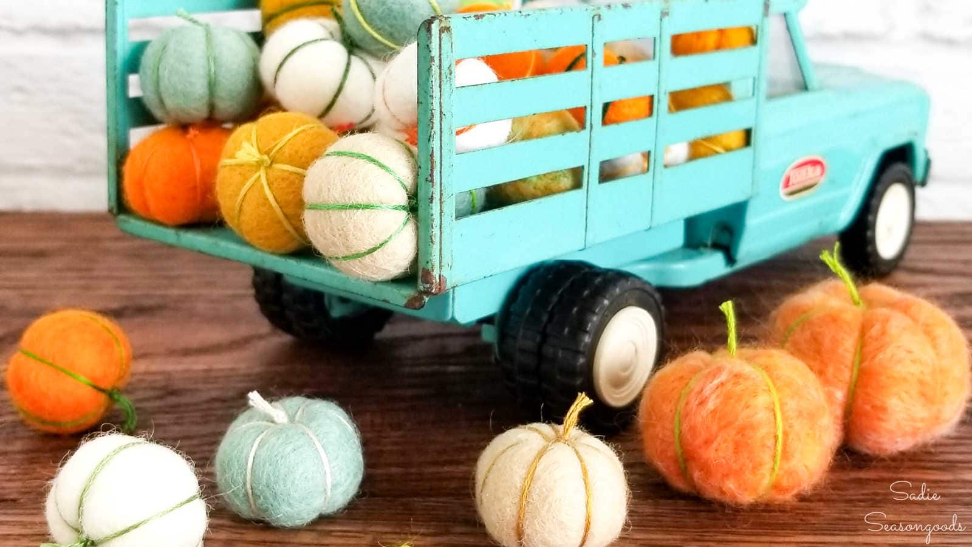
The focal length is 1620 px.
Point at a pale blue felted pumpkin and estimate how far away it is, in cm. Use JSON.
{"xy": [290, 461], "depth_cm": 50.6}
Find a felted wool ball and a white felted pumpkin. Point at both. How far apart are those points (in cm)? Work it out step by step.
Felted wool ball: pixel (738, 425), depth ~ 51.5 cm
White felted pumpkin: pixel (364, 205), depth ~ 50.3 cm
Gap in the image plane ~ 13.7 cm
Depth gap = 51.5 - 50.3 = 1.2 cm
Straight-line distance = sqrt(gap in the image plane**2 + depth gap**2) = sqrt(13.7**2 + 1.2**2) = 13.8 cm
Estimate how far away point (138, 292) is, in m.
0.765
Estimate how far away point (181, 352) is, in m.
0.674
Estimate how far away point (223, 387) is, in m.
0.631
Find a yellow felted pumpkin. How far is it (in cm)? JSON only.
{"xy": [270, 178], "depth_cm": 54.5}
